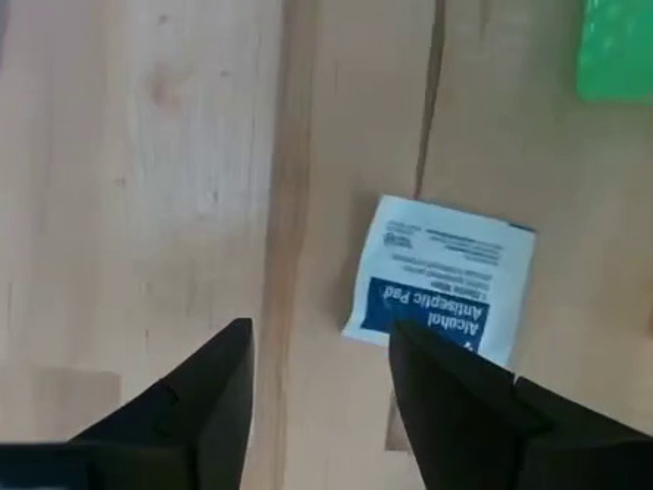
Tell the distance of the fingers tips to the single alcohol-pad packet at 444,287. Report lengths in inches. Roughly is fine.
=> 2 in
